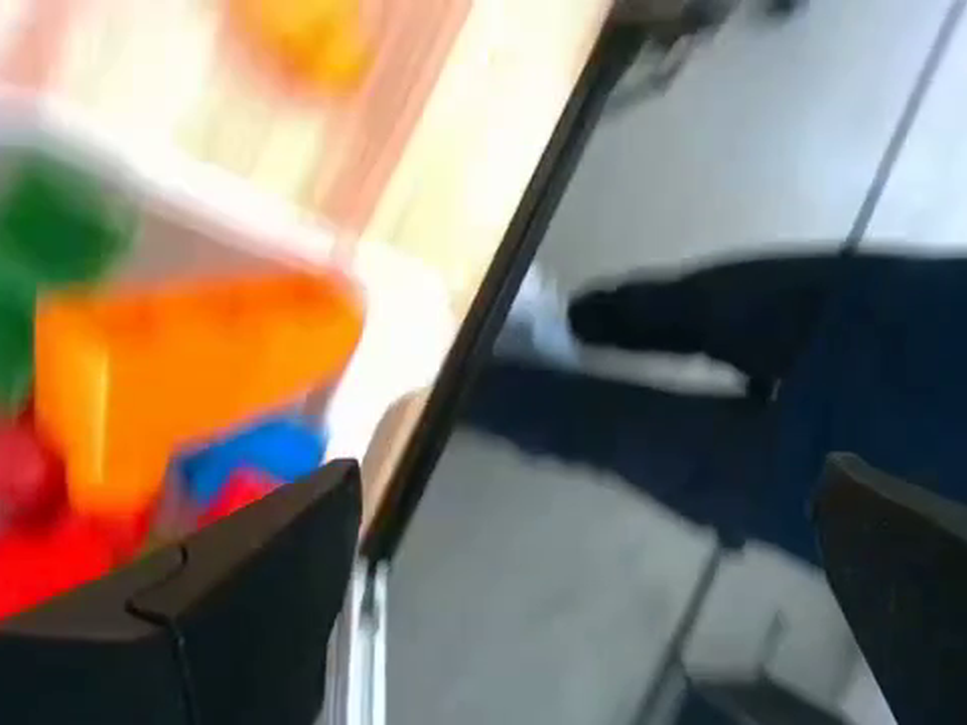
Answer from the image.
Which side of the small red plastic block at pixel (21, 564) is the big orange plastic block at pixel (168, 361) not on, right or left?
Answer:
Left
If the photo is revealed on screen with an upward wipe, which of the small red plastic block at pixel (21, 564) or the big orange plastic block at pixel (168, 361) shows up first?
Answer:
The small red plastic block
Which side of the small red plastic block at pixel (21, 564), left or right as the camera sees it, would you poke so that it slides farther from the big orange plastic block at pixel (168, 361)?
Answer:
Right
